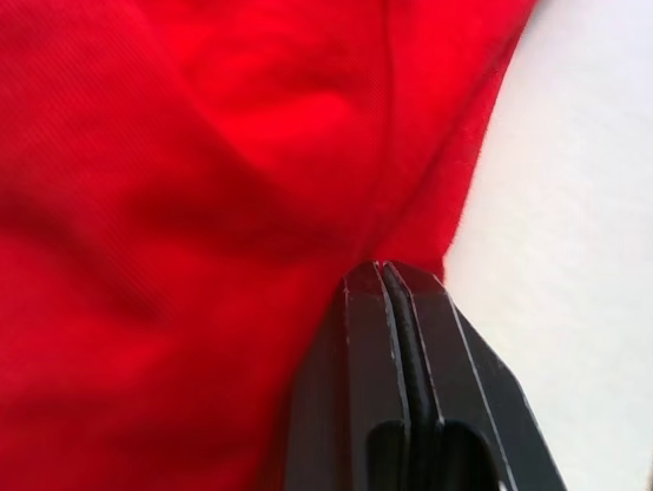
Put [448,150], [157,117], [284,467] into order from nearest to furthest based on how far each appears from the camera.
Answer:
[284,467] < [157,117] < [448,150]

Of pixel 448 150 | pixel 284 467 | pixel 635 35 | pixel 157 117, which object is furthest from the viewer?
pixel 635 35

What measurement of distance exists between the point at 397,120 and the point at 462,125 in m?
0.019

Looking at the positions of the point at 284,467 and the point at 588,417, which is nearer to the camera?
the point at 284,467

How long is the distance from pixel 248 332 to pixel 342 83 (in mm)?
57

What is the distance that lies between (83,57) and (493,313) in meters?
0.102

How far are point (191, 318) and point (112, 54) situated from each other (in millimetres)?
44

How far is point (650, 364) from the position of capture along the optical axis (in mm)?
113

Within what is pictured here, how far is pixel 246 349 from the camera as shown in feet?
0.257

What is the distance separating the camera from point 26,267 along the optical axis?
0.071 m

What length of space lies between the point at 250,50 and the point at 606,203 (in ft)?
0.348

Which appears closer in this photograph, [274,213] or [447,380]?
[447,380]

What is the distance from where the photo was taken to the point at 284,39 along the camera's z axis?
98mm

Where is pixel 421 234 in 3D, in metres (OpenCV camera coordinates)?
(0.020, -0.002, 0.099)

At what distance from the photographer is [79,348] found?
0.232 feet

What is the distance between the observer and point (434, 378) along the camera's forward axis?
6.1 centimetres

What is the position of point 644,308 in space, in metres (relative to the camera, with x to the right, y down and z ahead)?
(0.083, 0.016, 0.119)

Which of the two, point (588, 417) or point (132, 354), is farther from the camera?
point (588, 417)

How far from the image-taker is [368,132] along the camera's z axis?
0.324 ft

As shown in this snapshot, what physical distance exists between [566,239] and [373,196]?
0.209ft

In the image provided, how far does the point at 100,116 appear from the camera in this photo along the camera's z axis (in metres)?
0.071

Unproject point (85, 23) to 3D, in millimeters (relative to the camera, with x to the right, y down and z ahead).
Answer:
(-38, -35, 72)

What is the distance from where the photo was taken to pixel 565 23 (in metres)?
0.148
